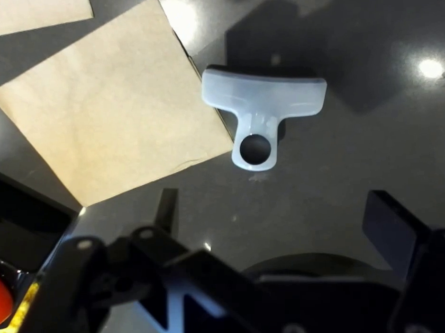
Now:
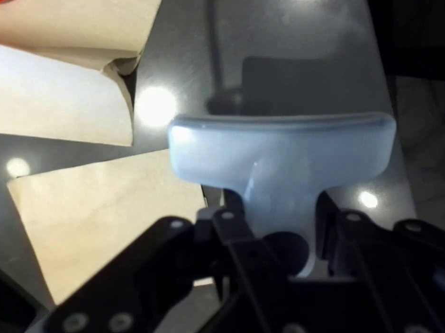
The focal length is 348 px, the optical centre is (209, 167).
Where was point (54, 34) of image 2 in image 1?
out of view
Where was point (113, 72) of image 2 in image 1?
out of view
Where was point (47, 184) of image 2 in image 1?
[28, 86]
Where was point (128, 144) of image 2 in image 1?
[89, 15]
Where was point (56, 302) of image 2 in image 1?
[82, 203]
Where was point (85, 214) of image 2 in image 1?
[76, 110]
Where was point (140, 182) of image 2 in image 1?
[116, 59]
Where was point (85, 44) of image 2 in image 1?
out of view
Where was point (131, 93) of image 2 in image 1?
out of view
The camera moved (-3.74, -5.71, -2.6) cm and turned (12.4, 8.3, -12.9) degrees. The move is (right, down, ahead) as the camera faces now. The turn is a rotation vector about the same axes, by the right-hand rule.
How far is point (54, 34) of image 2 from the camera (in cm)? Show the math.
Same point in image 1: out of view, so can't triangulate
Estimated depth ≈ 26.0 cm
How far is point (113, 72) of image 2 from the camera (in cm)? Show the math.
Same point in image 1: out of view, so can't triangulate
Estimated depth ≈ 23.3 cm
